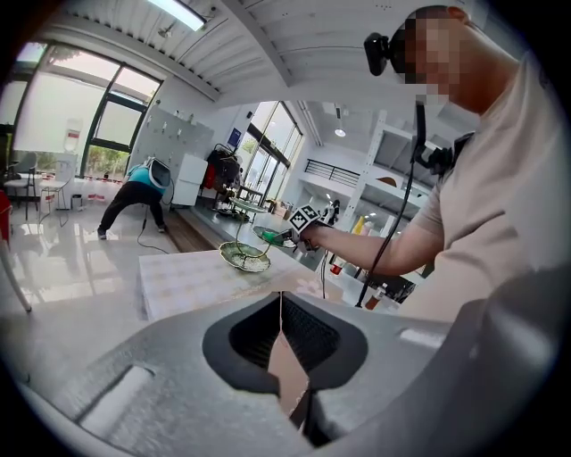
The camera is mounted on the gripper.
Of the pair point (284, 163) and point (211, 122), the one farther out is point (284, 163).
Between point (185, 311) and point (359, 195), the one lying at greater depth is point (359, 195).
Point (347, 253) sits 38 cm from the camera.
The image puts point (213, 265) at a depth of 51 cm.
Taking depth into account, point (195, 162) and point (185, 311) are 285 cm apart.
